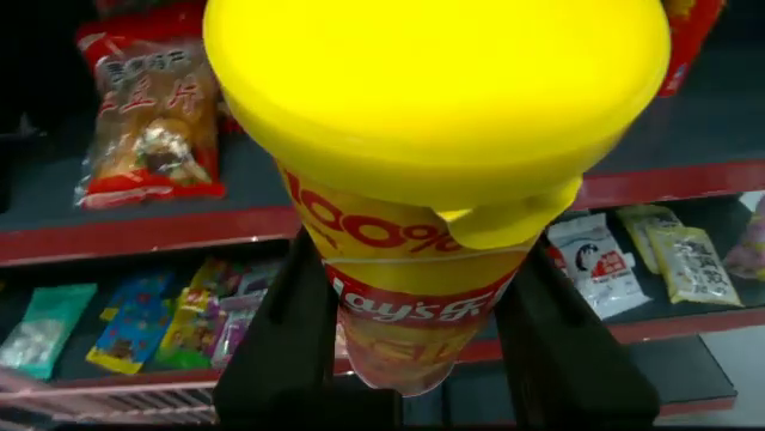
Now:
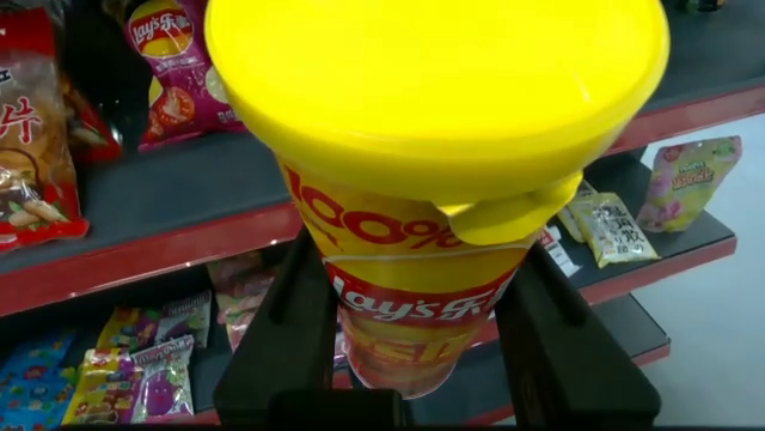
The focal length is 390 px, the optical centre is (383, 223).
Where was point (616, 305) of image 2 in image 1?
[678, 346]
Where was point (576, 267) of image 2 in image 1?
[646, 298]
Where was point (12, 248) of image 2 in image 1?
[168, 198]
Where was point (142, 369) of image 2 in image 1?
[226, 313]
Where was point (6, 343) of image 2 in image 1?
[123, 269]
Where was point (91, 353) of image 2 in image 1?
[186, 291]
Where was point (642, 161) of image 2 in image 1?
[743, 203]
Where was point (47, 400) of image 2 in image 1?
[150, 323]
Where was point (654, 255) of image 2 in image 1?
[736, 302]
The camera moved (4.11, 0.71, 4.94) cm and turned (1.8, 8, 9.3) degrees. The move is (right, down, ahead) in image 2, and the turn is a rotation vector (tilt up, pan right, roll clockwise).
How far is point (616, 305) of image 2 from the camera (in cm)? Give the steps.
Same point in image 1: (678, 346)
Lens distortion: small
With the camera's turn undone = (678, 346) rotated by (-1.8, -8, -9.3) degrees = (617, 306)
Parallax in x = 617 - 616 = 1 px, too small to triangulate
Estimated depth ≈ 125.6 cm
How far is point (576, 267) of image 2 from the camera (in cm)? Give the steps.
Same point in image 1: (646, 298)
Lens distortion: small
With the camera's turn undone = (646, 298) rotated by (-1.8, -8, -9.3) degrees = (583, 268)
Parallax in x = 583 - 576 = 7 px, too small to triangulate
Estimated depth ≈ 81.4 cm
